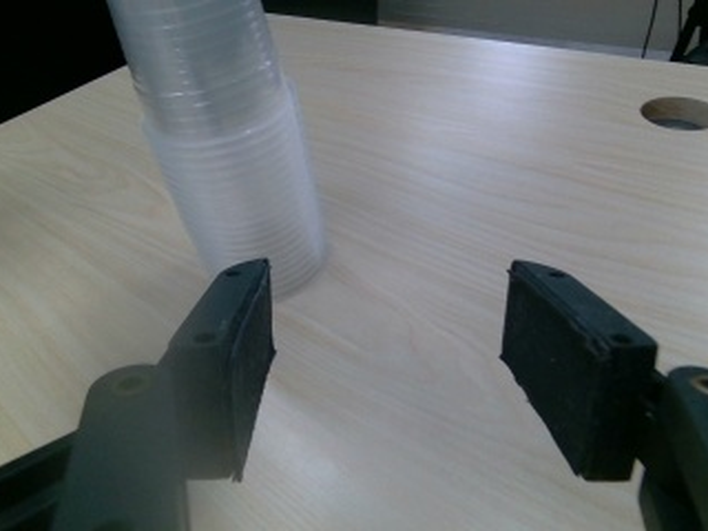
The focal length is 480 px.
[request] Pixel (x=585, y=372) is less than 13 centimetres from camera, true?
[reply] yes
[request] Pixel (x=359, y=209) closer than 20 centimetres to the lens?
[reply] no
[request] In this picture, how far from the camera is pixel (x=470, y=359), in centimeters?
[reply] Measured from the camera, pixel (x=470, y=359) is 21.7 centimetres away.
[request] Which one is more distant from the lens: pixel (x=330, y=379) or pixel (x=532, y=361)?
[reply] Depth comparison of pixel (x=330, y=379) and pixel (x=532, y=361): the farther is pixel (x=330, y=379).
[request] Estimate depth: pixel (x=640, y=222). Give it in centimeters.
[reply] In camera coordinates, pixel (x=640, y=222) has a depth of 26.7 centimetres.
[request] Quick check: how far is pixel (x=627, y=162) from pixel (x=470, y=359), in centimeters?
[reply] In the real scene, pixel (x=627, y=162) and pixel (x=470, y=359) are separated by 18.7 centimetres, point to point.
